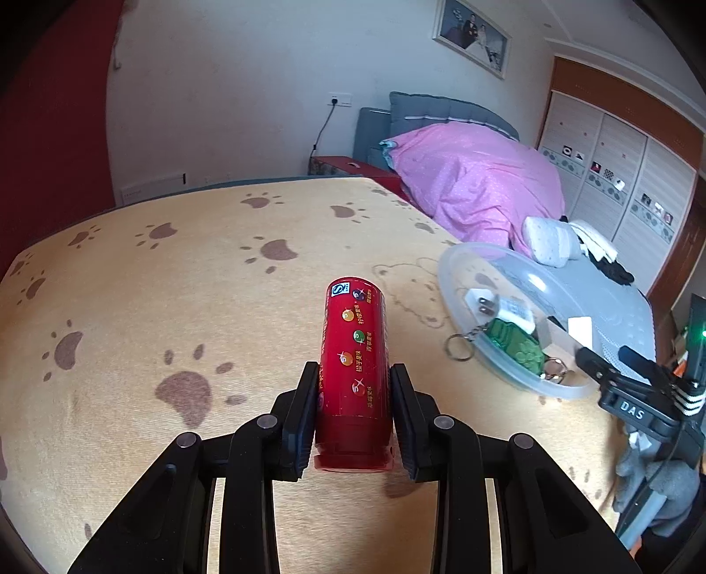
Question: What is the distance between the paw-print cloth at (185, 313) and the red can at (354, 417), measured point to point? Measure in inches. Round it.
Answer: 7 inches

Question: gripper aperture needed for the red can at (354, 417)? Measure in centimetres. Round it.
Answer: 3 centimetres

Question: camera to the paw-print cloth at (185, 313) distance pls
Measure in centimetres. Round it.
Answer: 20 centimetres

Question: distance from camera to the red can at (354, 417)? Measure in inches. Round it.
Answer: 4 inches

